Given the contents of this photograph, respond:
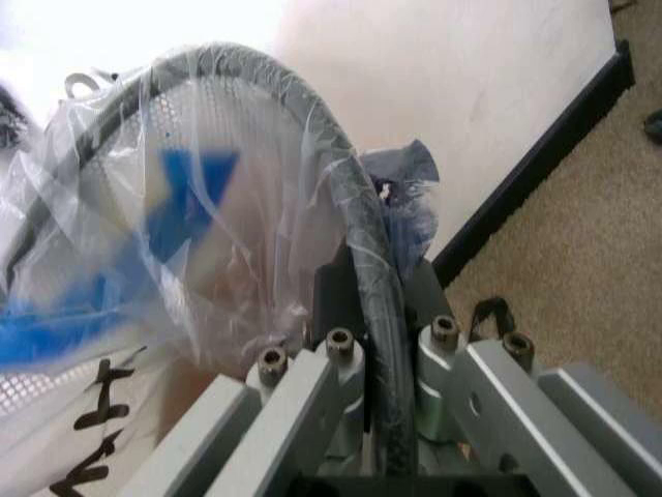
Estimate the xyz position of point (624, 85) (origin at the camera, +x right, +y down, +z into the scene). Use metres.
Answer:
(0.405, -0.168, 0.450)

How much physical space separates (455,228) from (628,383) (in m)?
0.228

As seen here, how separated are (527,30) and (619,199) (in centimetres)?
19.7

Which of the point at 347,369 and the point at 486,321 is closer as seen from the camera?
the point at 347,369

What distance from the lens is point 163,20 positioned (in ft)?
0.961

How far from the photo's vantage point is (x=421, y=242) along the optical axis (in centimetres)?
12.0

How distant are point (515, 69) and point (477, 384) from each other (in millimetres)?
422

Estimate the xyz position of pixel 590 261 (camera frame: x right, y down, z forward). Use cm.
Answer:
(32.6, 1.0, 40.9)

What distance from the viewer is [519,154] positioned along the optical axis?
459mm

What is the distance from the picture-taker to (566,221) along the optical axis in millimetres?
444

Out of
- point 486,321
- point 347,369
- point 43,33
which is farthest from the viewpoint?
point 486,321

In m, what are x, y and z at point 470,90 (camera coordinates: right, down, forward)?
(0.171, -0.144, 0.399)

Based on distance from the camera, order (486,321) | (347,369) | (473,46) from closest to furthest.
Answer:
(347,369)
(473,46)
(486,321)

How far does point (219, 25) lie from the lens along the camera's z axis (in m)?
0.305

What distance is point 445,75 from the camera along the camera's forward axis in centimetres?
38.2

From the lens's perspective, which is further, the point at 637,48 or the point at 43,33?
the point at 637,48

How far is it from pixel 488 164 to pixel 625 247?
17.0 centimetres

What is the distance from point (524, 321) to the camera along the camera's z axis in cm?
43.3

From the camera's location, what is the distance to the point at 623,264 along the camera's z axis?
1.265 ft

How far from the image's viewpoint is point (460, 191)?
45.7 centimetres

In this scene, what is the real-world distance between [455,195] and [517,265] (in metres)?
0.116

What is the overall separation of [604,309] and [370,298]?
417 millimetres

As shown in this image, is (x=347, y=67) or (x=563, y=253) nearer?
(x=347, y=67)
